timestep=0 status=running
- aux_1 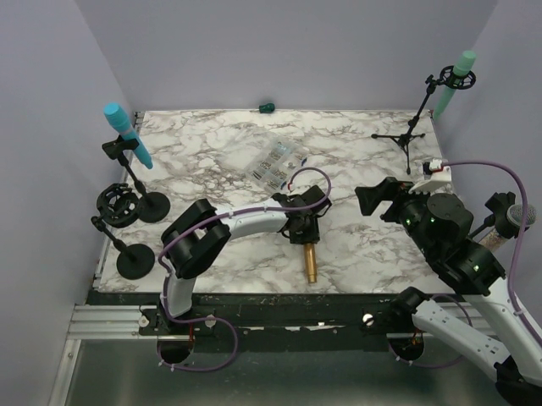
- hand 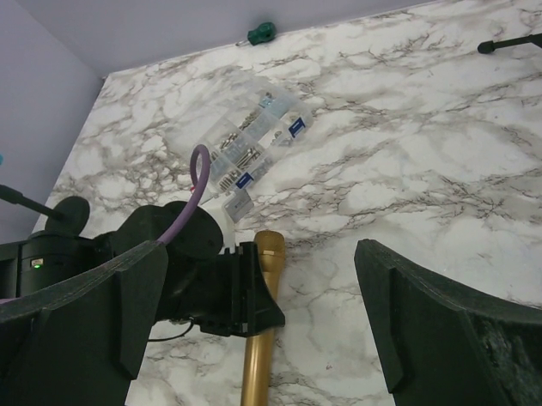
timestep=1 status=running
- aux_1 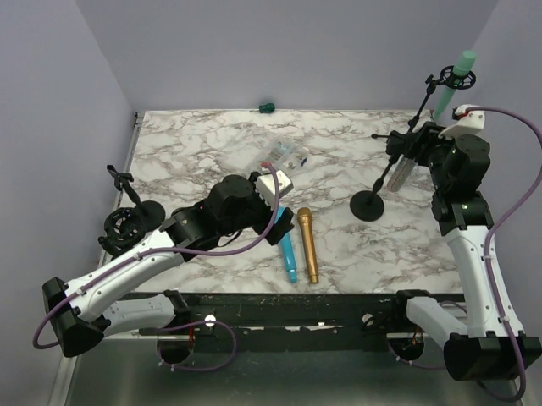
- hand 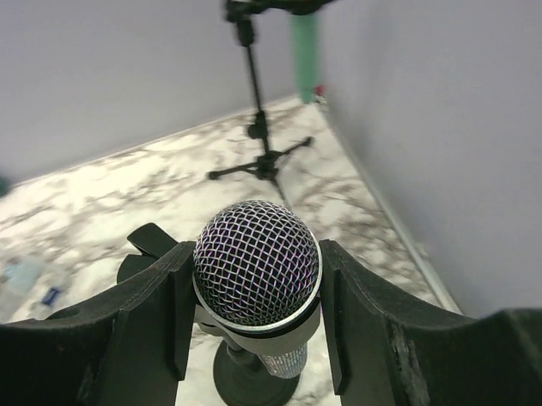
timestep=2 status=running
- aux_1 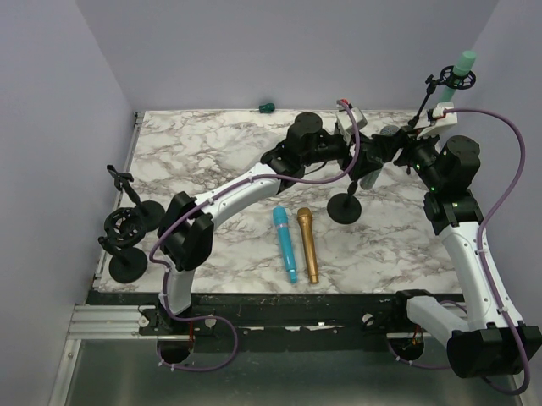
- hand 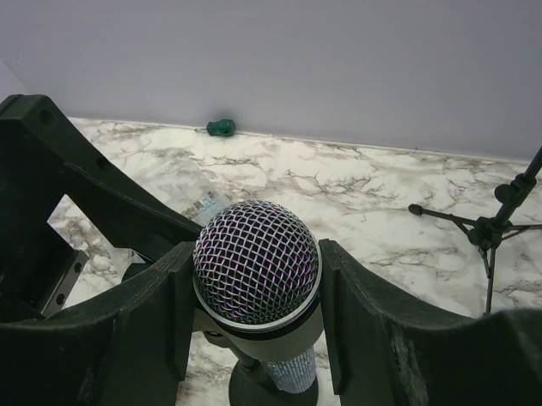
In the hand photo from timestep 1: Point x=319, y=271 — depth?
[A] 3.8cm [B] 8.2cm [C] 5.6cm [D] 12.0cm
D
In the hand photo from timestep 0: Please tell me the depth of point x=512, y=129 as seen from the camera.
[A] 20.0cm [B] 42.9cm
B
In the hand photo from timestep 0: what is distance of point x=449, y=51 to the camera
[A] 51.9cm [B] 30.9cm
A
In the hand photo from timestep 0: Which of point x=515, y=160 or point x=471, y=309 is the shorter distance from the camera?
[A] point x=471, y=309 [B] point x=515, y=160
A
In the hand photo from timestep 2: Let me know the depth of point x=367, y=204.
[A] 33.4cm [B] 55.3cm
B
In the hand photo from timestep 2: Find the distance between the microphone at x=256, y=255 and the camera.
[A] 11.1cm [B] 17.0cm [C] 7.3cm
A
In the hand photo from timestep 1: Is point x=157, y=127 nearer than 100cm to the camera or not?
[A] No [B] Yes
B
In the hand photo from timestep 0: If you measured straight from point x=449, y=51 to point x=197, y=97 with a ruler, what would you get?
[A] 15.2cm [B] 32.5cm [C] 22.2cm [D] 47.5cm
D
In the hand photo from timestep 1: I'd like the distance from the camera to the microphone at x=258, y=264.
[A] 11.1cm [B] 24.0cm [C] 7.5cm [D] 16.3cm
A
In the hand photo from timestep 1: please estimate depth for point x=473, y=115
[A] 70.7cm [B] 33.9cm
B
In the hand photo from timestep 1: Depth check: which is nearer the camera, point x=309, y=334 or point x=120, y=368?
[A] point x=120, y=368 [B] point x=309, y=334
A
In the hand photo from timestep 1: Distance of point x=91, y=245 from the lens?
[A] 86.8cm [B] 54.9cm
B
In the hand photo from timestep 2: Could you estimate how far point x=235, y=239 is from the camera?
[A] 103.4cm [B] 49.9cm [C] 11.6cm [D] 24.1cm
C
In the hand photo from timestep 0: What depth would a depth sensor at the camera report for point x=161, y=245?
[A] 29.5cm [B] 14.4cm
B
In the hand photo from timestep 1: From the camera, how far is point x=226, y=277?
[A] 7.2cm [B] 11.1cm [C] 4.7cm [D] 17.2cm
B
